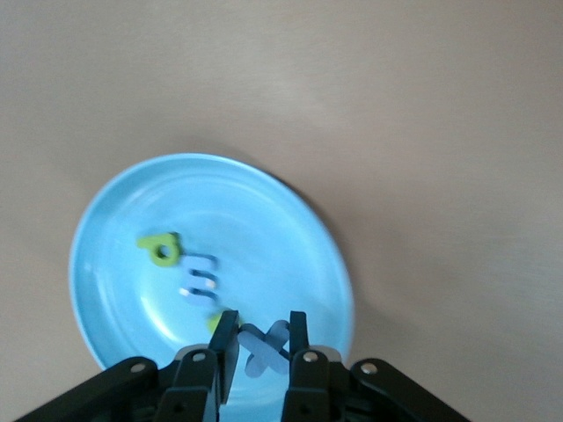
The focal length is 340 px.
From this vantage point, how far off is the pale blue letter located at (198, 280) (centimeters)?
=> Around 23.6cm
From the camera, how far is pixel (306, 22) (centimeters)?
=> Around 20.1cm
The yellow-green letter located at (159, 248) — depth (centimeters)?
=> Around 23.9cm
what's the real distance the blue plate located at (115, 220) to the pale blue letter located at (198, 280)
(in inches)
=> Around 2.8in
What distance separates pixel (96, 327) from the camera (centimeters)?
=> Around 24.9cm
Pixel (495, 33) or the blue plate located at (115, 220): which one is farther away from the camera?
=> The blue plate located at (115, 220)
